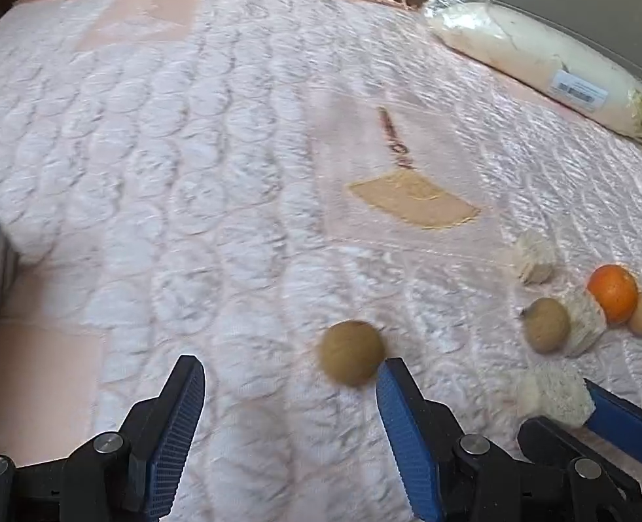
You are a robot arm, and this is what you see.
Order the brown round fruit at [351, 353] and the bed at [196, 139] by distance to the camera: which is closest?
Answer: brown round fruit
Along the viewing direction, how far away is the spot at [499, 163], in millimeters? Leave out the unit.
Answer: 251
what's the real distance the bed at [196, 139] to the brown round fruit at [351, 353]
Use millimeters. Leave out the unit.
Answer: 147
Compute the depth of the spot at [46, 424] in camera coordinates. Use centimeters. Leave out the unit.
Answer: 11.5
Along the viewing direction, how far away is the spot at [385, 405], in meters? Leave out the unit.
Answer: 0.110
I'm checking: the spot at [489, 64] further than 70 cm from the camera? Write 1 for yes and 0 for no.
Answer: 0
